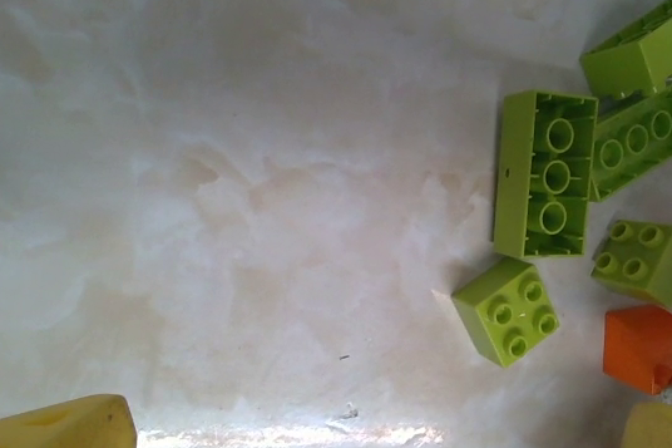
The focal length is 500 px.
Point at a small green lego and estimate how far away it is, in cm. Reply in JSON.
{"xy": [547, 127], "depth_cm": 18.9}
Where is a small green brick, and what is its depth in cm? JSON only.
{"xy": [504, 308], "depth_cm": 19.4}
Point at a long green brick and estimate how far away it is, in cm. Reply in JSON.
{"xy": [647, 132], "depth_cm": 21.8}
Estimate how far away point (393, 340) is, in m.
0.20
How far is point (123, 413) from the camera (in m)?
0.09
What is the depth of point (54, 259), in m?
0.15
